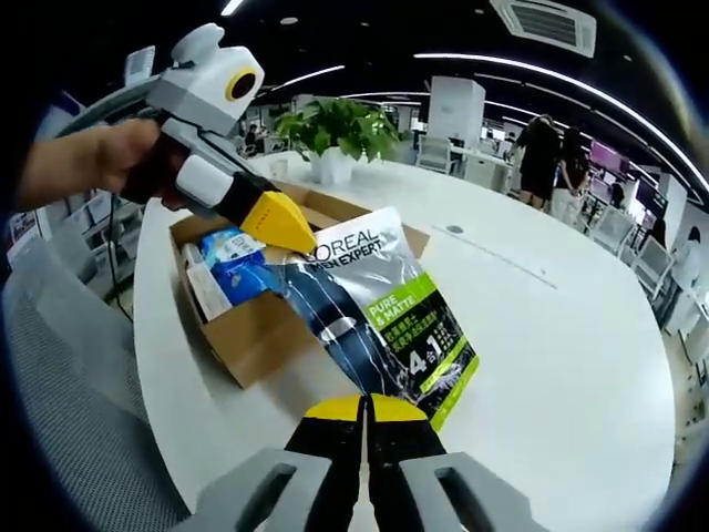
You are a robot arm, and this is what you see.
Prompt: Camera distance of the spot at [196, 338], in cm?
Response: The depth is 22.6 centimetres.

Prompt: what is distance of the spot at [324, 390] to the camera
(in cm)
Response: The spot at [324, 390] sits about 19.6 centimetres away.

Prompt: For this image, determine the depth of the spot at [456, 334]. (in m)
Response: Around 0.181 metres.

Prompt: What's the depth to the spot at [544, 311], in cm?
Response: Around 28.3 centimetres.

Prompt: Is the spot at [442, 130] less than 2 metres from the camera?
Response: no

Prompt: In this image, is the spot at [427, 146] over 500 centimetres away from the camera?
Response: no

